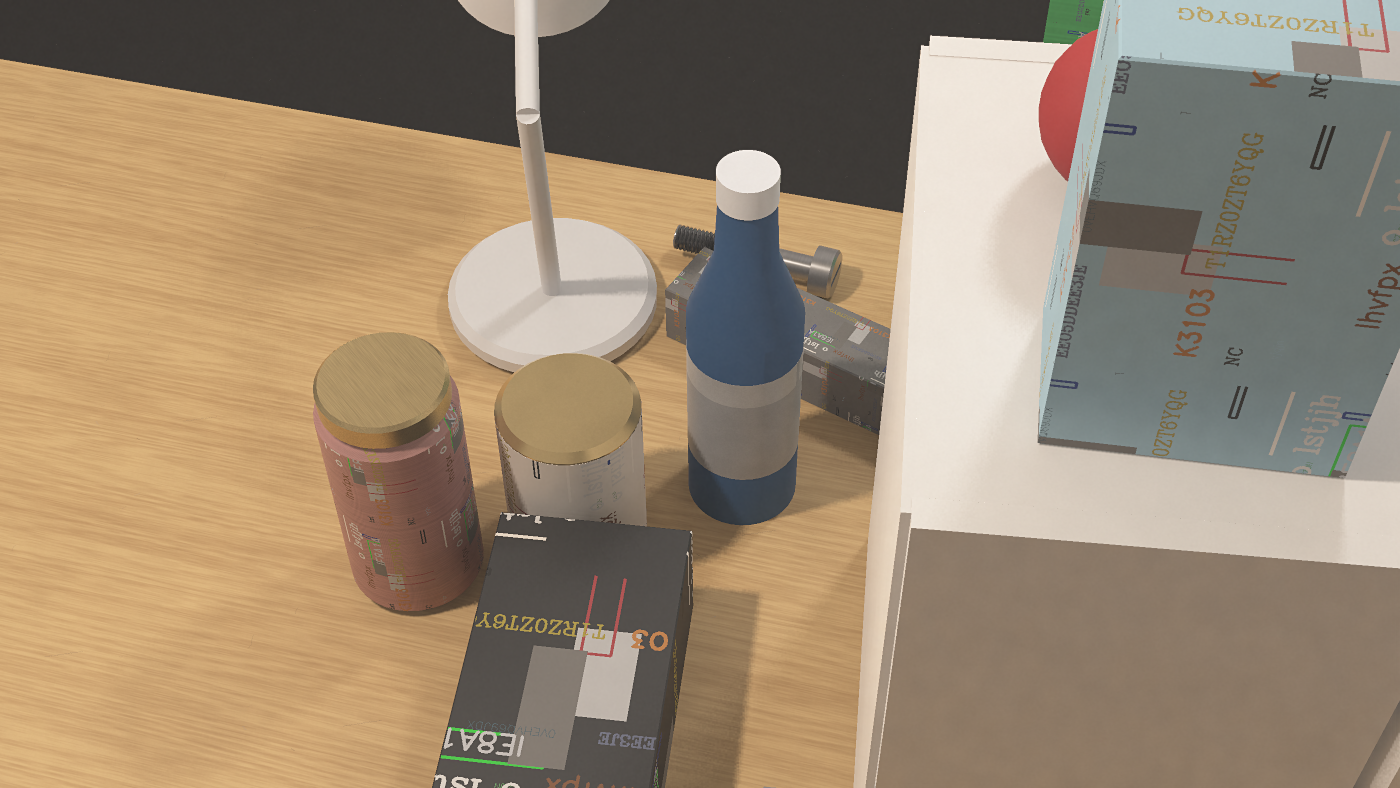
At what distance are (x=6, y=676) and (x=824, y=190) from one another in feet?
4.973

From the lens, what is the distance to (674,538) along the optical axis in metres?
0.900

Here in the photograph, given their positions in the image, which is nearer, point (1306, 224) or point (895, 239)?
point (1306, 224)

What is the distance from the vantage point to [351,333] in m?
1.086

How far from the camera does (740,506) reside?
976mm

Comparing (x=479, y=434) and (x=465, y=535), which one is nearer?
(x=465, y=535)

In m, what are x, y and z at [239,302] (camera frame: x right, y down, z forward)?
(-0.282, -0.056, 1.104)

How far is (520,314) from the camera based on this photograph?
1.071m

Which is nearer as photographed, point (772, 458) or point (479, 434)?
point (772, 458)

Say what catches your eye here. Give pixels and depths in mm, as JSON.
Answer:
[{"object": "can", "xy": [572, 440], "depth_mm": 886}]

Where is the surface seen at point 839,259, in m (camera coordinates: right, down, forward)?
(0.085, -0.082, 1.094)

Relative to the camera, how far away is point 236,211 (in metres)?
1.158

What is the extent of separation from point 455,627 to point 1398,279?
1.846 feet

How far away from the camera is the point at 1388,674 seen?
602mm

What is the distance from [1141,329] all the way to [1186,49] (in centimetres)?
10.1

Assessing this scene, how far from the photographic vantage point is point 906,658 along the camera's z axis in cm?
62.5

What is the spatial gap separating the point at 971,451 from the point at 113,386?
638mm

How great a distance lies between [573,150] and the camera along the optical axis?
234.8 centimetres
